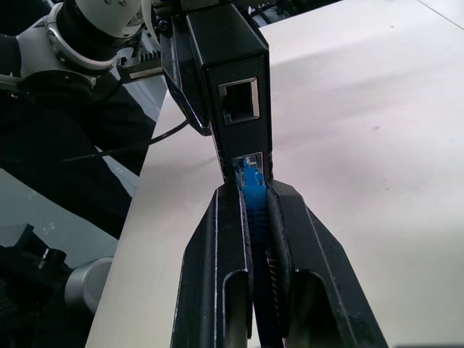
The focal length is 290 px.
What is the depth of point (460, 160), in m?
0.20
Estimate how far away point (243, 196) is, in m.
0.08
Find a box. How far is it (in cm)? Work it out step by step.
Position in the image: (232, 86)
Edges: (206, 99), (269, 87)
Size in pixels = √((269 − 206)² + (99 − 87)²) = 64 px
Real size ≈ 1.9 cm
Distance = focal length × real size / size in pixels = 290 × 1.9 / 64 = 8.6 cm
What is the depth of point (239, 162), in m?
0.10
